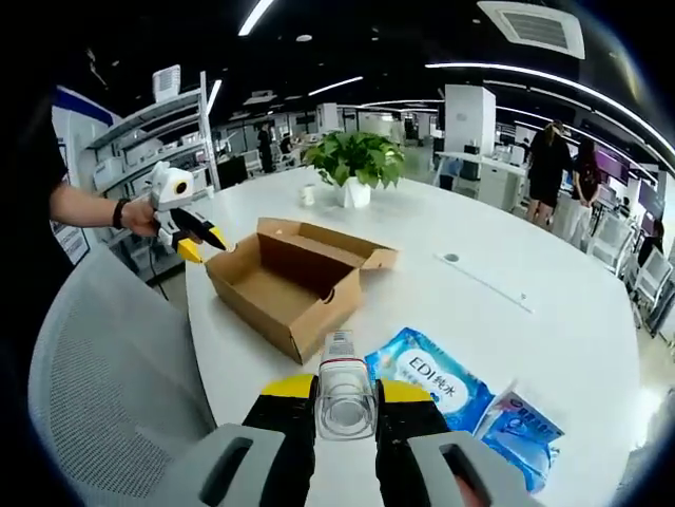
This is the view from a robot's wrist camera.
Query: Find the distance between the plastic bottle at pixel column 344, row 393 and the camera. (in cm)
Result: Approximately 8.6 cm.
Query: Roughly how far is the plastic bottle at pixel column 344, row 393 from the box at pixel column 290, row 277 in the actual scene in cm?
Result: Approximately 42.2 cm.
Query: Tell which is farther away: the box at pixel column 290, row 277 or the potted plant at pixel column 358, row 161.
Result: The potted plant.
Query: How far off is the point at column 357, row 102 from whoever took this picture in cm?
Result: Approximately 501.6 cm.
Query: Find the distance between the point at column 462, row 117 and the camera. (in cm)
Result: Approximately 379.4 cm.
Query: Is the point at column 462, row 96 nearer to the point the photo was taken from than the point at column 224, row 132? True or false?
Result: True.
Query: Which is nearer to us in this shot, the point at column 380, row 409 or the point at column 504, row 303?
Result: The point at column 380, row 409.
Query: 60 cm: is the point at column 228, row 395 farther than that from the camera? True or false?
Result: False.
